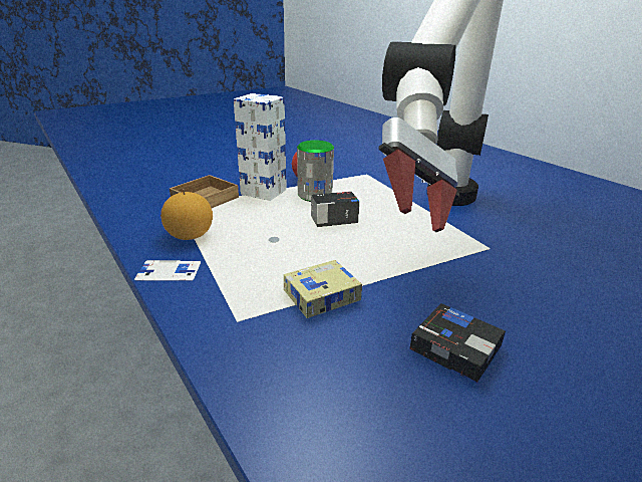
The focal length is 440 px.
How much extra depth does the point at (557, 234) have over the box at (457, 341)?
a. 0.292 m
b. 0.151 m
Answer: a.
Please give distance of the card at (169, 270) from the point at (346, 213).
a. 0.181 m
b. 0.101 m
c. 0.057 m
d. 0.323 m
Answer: d.
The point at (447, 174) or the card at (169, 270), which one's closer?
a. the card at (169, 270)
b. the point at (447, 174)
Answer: b.
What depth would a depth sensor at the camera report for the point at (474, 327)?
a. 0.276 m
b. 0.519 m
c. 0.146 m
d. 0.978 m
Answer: b.
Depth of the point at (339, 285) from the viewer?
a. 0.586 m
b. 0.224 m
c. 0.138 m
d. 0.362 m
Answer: a.
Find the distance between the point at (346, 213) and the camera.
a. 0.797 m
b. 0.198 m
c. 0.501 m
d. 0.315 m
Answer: a.
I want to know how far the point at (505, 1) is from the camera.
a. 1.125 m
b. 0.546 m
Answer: a.
